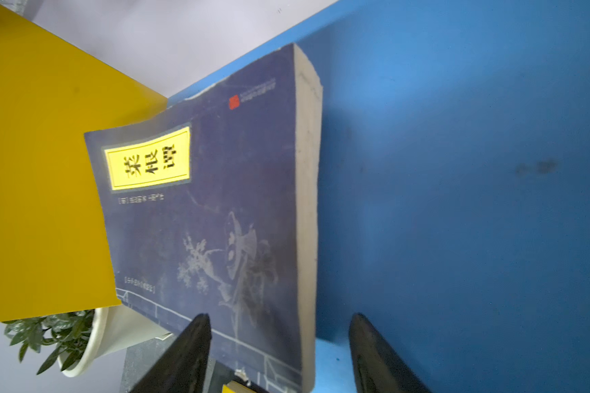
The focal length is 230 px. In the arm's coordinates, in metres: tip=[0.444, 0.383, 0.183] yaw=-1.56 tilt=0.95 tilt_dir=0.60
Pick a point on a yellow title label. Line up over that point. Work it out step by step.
Yellow title label: pixel (154, 162)
Where the gripper would land: (278, 326)
Offset right in the image ≈ -0.085 m
Offset up in the image ≈ 0.085 m
Image right, in the arm's axes = (cos(yaw), sin(yaw)) = (cos(-1.56), sin(-1.56)) = (0.011, -1.000)
Image up, in the arm's axes = (-sin(yaw), cos(yaw)) = (1.000, 0.011)
Move = offset right · image right + offset up · image up = -0.085 · (0.011, -1.000) + 0.085 · (1.000, 0.011) = (0.084, 0.086) m
Target = tip + move = (0.444, 0.383) + (0.084, 0.086) = (0.528, 0.469) m
Distance to move = √(0.084² + 0.086²) = 0.120 m
Already lined up (within 0.02 m)? 0.120 ≥ 0.02, so no
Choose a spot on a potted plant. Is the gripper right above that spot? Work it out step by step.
Potted plant: pixel (86, 334)
Where the gripper would land: (278, 326)
Offset right in the image ≈ -0.307 m
Offset up in the image ≈ -0.051 m
Image right, in the arm's axes = (cos(yaw), sin(yaw)) = (cos(-1.56), sin(-1.56)) = (0.011, -1.000)
Image up, in the arm's axes = (-sin(yaw), cos(yaw)) = (1.000, 0.011)
Move = offset right · image right + offset up · image up = -0.307 · (0.011, -1.000) + (-0.051) · (1.000, 0.011) = (-0.054, 0.306) m
Target = tip + move = (0.444, 0.383) + (-0.054, 0.306) = (0.390, 0.689) m
Distance to move = √((-0.054)² + 0.306²) = 0.311 m
Lined up (within 0.02 m)? 0.311 ≥ 0.02, so no
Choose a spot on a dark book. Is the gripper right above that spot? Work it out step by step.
Dark book: pixel (206, 175)
Where the gripper would land: (278, 326)
Offset right in the image ≈ -0.035 m
Offset up in the image ≈ 0.066 m
Image right, in the arm's axes = (cos(yaw), sin(yaw)) = (cos(-1.56), sin(-1.56)) = (0.011, -1.000)
Image up, in the arm's axes = (-sin(yaw), cos(yaw)) = (1.000, 0.011)
Move = offset right · image right + offset up · image up = -0.035 · (0.011, -1.000) + 0.066 · (1.000, 0.011) = (0.066, 0.036) m
Target = tip + move = (0.444, 0.383) + (0.066, 0.036) = (0.510, 0.419) m
Distance to move = √(0.066² + 0.036²) = 0.075 m
Lined up (within 0.02 m)? 0.075 ≥ 0.02, so no
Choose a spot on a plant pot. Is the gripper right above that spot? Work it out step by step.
Plant pot: pixel (122, 328)
Where the gripper would land: (278, 326)
Offset right in the image ≈ -0.296 m
Offset up in the image ≈ -0.049 m
Image right, in the arm's axes = (cos(yaw), sin(yaw)) = (cos(-1.56), sin(-1.56)) = (0.011, -1.000)
Image up, in the arm's axes = (-sin(yaw), cos(yaw)) = (1.000, 0.011)
Move = offset right · image right + offset up · image up = -0.296 · (0.011, -1.000) + (-0.049) · (1.000, 0.011) = (-0.052, 0.295) m
Target = tip + move = (0.444, 0.383) + (-0.052, 0.295) = (0.392, 0.678) m
Distance to move = √((-0.052)² + 0.295²) = 0.300 m
Lined up (within 0.02 m)? 0.300 ≥ 0.02, so no
